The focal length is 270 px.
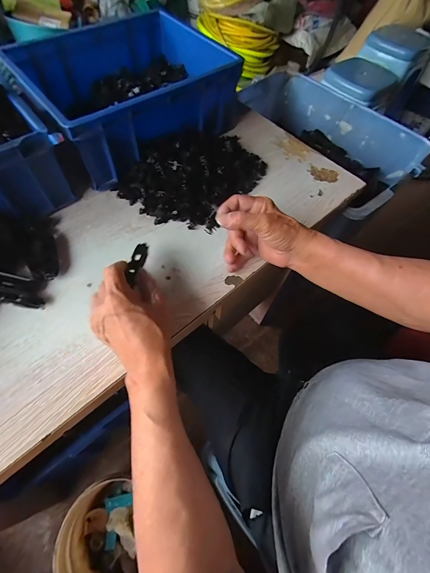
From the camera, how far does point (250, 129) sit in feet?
1.865

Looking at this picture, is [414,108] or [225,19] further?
[414,108]

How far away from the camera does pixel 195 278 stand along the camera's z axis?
1.357 feet

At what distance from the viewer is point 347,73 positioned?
4.252ft

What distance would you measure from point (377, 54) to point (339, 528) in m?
1.933

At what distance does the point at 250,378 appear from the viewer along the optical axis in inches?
21.83

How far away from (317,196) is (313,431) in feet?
1.263

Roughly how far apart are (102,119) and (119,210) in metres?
0.134

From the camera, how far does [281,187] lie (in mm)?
497

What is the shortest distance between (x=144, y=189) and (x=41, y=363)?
300mm

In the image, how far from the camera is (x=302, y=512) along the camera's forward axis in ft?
1.068

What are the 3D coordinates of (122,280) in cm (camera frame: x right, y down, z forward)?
(-10.8, -0.8, 31.5)

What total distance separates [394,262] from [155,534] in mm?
378

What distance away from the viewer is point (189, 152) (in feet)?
1.481

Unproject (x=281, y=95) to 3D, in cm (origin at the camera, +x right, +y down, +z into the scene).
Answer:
(21.8, -63.1, 88.0)

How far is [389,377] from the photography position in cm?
33.1

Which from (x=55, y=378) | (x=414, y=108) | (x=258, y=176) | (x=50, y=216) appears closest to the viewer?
(x=55, y=378)

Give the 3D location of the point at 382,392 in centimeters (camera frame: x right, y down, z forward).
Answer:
(17.9, 11.3, 29.6)

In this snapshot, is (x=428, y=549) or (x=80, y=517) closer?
(x=428, y=549)

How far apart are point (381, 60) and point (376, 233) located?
89.7 centimetres

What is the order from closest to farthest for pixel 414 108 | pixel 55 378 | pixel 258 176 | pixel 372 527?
pixel 372 527, pixel 55 378, pixel 258 176, pixel 414 108

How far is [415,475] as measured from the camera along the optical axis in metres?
0.212

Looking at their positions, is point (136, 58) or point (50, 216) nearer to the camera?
point (50, 216)
